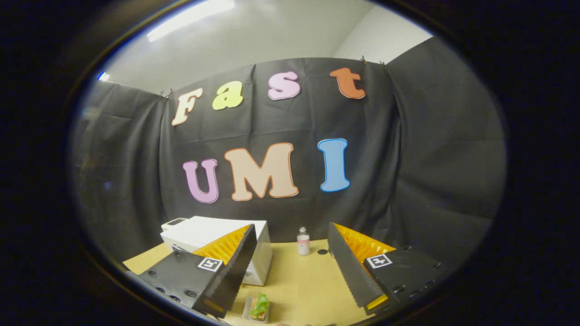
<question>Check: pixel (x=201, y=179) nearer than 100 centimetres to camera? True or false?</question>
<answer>True.</answer>
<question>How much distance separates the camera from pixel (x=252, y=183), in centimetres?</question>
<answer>73.0 centimetres.</answer>
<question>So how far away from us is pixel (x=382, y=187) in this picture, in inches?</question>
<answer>28.0 inches.</answer>
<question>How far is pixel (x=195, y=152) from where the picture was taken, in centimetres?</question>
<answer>74.7 centimetres.</answer>
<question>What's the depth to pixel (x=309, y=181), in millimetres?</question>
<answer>722 millimetres.</answer>
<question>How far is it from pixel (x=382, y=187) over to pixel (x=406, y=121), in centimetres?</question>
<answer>46.1 centimetres.</answer>
